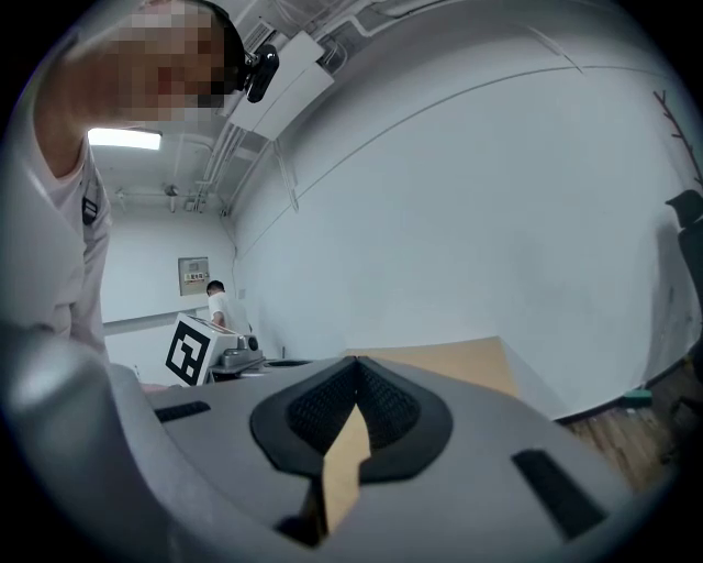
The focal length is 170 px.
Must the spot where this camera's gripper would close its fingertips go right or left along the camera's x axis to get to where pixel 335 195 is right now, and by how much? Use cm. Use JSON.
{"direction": "left", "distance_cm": 12.4}

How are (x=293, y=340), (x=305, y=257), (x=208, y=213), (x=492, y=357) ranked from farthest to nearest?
(x=208, y=213), (x=293, y=340), (x=305, y=257), (x=492, y=357)

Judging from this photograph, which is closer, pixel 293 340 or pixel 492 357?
pixel 492 357

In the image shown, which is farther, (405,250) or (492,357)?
(405,250)

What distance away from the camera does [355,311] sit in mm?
1106

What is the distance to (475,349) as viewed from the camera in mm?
634

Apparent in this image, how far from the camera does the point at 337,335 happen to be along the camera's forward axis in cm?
121.5

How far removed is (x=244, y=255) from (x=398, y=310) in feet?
7.23

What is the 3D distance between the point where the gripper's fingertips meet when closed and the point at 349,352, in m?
1.08

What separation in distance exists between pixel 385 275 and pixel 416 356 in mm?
481

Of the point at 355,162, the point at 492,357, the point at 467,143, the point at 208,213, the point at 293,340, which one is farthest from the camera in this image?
the point at 208,213

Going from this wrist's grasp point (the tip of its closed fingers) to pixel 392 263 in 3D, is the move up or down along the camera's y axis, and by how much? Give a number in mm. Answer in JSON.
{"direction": "up", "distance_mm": 144}

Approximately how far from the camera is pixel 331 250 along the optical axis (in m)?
1.18

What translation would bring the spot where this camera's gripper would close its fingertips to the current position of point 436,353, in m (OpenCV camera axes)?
(0.416, 0.314, 0.624)

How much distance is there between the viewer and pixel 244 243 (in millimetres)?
2077

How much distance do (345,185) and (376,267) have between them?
0.62m

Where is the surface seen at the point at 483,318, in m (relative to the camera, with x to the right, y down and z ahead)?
(0.643, 0.193, 0.686)

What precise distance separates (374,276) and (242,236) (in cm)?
215.1

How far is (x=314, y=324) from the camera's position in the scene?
1.35 metres

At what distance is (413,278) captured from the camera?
876mm

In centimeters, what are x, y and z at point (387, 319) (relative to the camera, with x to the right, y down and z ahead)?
(20.3, 24.5, 98.1)

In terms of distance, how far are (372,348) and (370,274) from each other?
0.49 m

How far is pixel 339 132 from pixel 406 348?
1618mm

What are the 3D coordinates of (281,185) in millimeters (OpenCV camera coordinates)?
(-737, -961, 1489)

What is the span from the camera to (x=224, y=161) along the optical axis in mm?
1438

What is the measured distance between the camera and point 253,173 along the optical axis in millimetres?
1749

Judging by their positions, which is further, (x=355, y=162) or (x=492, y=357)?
(x=355, y=162)
